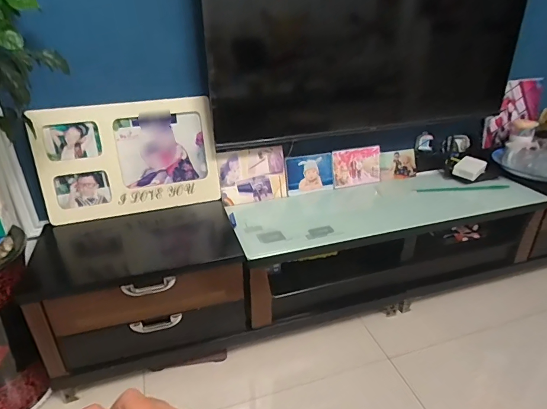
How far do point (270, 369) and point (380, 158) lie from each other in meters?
0.820

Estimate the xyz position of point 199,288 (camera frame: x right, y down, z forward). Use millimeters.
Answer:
(-202, 230, 1063)

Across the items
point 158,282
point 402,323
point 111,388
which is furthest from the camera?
point 402,323

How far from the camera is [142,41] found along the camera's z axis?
1.102 m

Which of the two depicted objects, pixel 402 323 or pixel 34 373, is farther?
pixel 402 323

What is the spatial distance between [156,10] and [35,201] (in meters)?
0.673

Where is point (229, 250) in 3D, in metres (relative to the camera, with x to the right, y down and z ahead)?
(-0.155, 0.165, 1.377)

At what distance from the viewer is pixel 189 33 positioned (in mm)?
1068

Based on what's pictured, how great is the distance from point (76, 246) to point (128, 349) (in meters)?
0.382

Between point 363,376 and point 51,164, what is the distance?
1111 millimetres

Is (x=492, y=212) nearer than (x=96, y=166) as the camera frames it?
No

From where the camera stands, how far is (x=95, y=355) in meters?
1.058

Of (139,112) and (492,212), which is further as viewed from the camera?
(492,212)

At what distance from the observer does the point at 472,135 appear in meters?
1.424

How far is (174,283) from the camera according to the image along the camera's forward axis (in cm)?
104.0

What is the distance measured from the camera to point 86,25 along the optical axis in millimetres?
1072

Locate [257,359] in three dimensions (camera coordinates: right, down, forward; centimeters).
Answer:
(-5.0, 49.7, 123.8)

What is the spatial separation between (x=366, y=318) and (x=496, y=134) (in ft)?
2.704

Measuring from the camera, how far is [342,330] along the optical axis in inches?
50.33

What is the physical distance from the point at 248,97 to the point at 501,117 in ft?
5.753

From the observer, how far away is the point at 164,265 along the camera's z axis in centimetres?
144.2

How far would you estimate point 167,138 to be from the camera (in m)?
1.208

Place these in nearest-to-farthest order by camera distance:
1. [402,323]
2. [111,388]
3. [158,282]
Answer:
1. [158,282]
2. [111,388]
3. [402,323]
